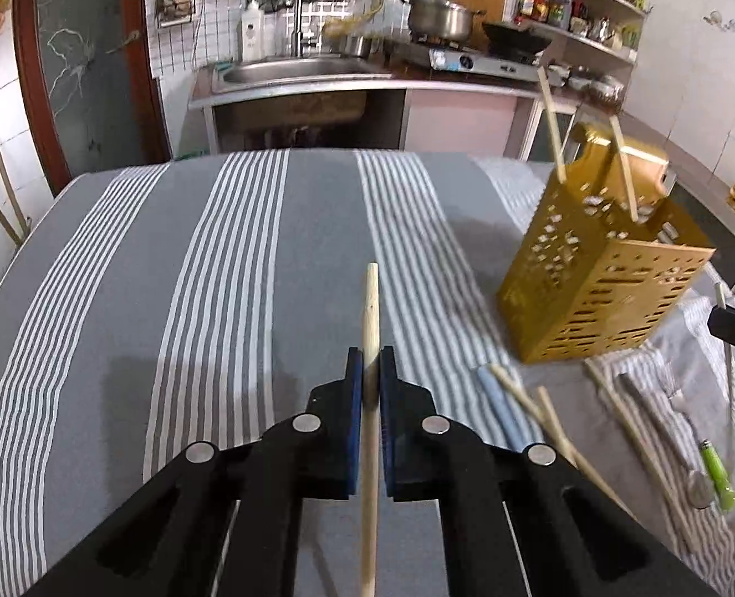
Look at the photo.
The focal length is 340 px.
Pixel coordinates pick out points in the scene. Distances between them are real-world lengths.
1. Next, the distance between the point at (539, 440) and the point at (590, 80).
approx. 202.3 centimeters
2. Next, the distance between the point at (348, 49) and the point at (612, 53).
approx. 138.2 centimeters
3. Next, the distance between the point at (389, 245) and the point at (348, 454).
approx. 26.6 centimeters
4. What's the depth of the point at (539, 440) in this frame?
approx. 20.3 centimeters
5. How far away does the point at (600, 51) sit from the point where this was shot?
approx. 124.7 centimeters
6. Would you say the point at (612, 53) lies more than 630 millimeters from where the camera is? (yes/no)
yes
